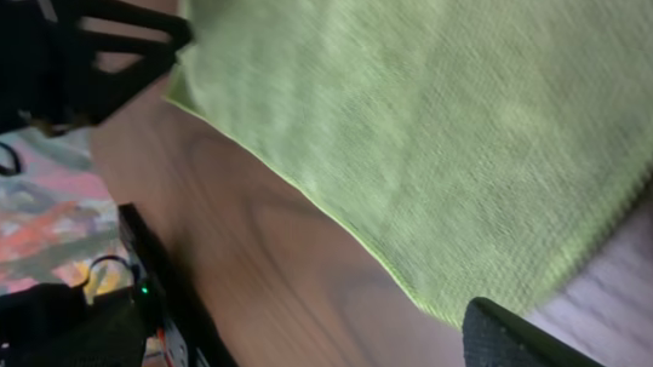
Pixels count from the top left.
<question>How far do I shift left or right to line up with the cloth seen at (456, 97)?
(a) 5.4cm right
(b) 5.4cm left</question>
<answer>a</answer>
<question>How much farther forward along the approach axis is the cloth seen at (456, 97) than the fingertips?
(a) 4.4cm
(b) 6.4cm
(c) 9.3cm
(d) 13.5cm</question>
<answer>b</answer>
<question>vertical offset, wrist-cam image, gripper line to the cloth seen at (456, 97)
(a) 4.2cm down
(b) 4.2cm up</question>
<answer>b</answer>
